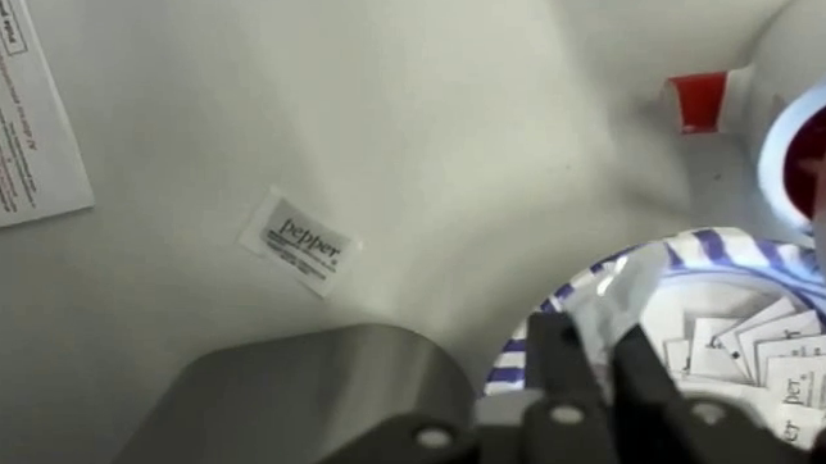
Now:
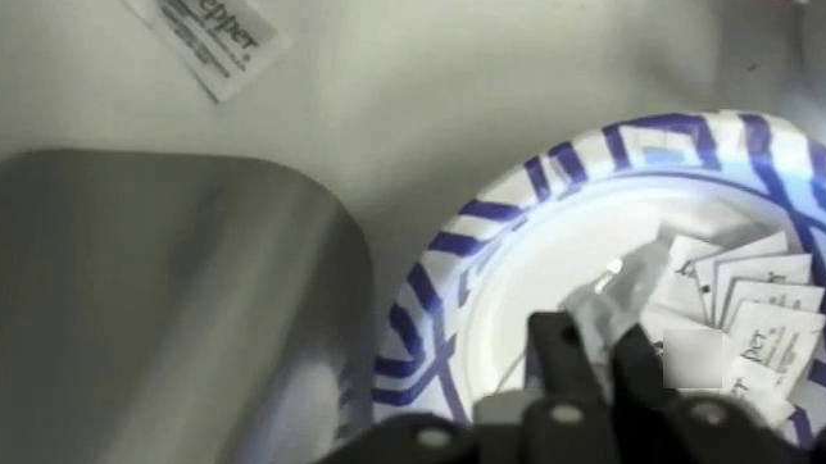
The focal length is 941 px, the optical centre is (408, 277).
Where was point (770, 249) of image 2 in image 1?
[779, 312]
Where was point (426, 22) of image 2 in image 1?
[456, 206]
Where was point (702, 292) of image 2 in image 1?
[733, 358]
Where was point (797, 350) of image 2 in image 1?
out of view
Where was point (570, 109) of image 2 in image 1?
[583, 241]
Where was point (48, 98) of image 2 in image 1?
[207, 322]
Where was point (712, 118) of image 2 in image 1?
[678, 236]
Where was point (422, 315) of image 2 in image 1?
hidden
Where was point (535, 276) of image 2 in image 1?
hidden
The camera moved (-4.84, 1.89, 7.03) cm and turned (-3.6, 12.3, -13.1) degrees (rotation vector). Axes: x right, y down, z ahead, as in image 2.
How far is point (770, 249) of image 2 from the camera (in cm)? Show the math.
Match in image 1: (779, 312)
Lens distortion: small
With the camera's turn undone = (779, 312) rotated by (3.6, -12.3, 13.1) degrees = (552, 309)
Shift in x = 552 − 770 = -218 px
Pixels from centre = 552 − 408 = 144 px
Depth = (focal length × move right − pixels from centre × move ahead) ÷ shift = (941 × (-4.84) − 144 × 7.03) ÷ (-218) = (-4554.44 − 1012.32) ÷ (-218) = -5566.76 ÷ (-218) = 25.5 cm
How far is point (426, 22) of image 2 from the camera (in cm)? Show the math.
Match in image 1: (456, 206)
Lens distortion: small
With the camera's turn undone = (456, 206) rotated by (3.6, -12.3, 13.1) degrees = (276, 135)
Shift in x = 276 − 426 = -150 px
Pixels from centre = 276 − 408 = -132 px
Depth = (focal length × move right − pixels from centre × move ahead) ÷ shift = (941 × (-4.84) − (-132) × 7.03) ÷ (-150) = (-4554.44 − (-927.96)) ÷ (-150) = -3626.48 ÷ (-150) = 24.2 cm
